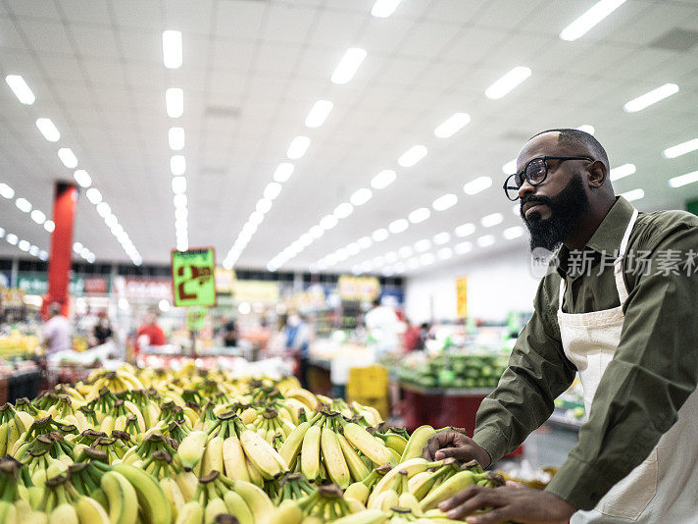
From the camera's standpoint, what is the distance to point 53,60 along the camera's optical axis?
21.7 ft

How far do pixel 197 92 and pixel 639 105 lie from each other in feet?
19.4

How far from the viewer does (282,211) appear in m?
14.7

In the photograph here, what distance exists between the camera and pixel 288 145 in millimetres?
9560

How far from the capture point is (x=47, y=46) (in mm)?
6280

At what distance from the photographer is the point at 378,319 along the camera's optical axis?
11.3 m

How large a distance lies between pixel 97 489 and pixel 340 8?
5.17 m

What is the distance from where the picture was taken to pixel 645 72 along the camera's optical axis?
6.54 meters

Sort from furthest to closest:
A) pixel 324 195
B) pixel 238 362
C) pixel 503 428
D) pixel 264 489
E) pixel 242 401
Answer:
pixel 324 195 > pixel 238 362 > pixel 242 401 > pixel 503 428 > pixel 264 489

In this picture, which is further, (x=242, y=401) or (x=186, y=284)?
(x=186, y=284)

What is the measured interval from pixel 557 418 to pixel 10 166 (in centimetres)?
1051

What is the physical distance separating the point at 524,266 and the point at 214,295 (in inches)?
645

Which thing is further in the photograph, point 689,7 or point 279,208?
point 279,208

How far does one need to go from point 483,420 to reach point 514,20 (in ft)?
16.3

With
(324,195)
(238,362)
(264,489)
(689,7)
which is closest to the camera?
(264,489)

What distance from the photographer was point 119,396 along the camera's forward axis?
7.85 feet

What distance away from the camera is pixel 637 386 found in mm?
1161

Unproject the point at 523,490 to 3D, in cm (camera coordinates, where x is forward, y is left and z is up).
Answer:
(111, -35, -45)

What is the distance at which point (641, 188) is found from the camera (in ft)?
38.3

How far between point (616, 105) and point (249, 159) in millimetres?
6189

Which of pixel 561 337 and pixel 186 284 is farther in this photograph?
pixel 186 284

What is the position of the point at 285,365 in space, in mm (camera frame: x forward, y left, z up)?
(8231, 928, -1519)

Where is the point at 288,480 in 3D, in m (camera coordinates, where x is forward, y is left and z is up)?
(1.23, 0.13, -0.48)
